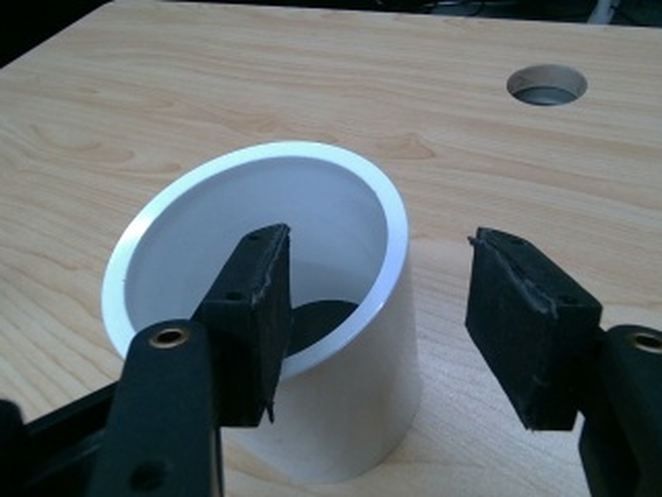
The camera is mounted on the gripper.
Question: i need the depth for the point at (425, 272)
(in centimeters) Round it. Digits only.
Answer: 22

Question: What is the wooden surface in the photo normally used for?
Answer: Working or putting things on

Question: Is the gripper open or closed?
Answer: Open

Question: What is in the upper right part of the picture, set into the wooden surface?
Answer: A round hole

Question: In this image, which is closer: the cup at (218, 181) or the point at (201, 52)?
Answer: cup at (218, 181)

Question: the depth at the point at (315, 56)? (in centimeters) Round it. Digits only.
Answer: 38

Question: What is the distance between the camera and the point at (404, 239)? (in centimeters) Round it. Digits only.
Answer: 10

